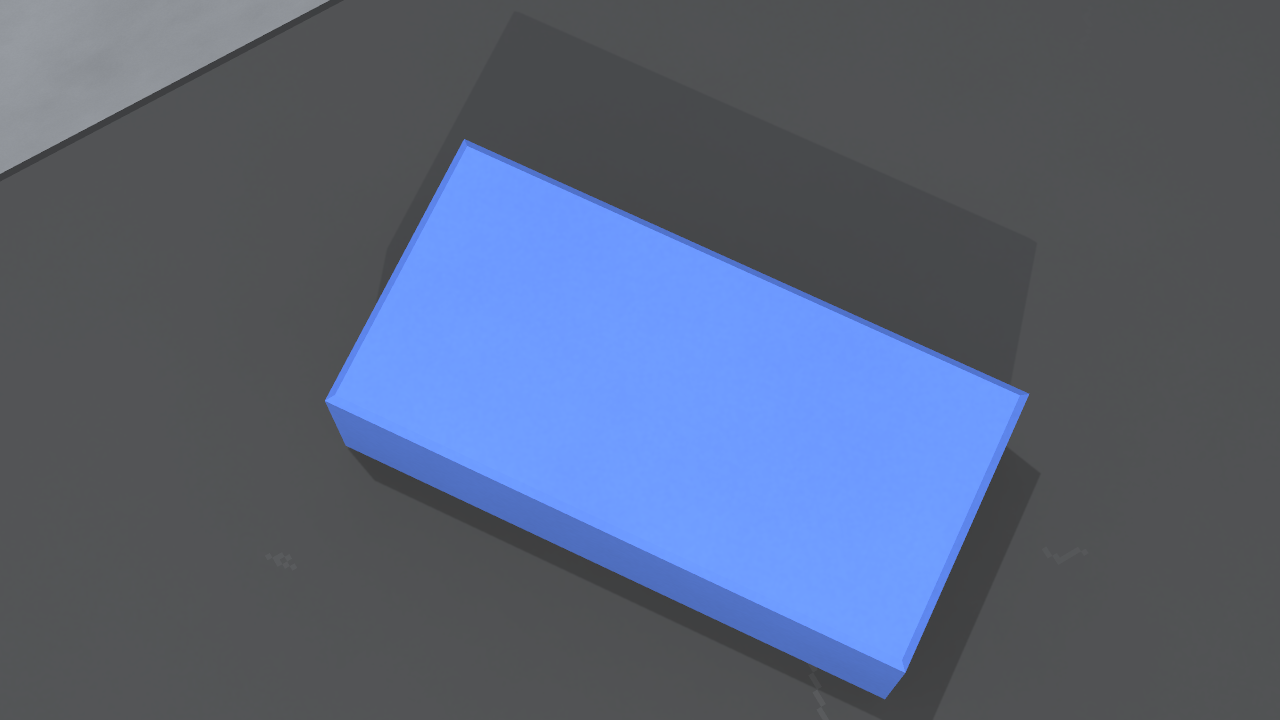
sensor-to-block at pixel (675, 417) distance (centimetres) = 29.6
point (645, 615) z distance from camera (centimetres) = 31.5
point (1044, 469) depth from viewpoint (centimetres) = 32.1
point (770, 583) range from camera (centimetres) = 29.0
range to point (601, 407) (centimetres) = 29.7
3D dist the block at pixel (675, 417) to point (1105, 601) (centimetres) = 6.7
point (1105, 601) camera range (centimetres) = 31.6
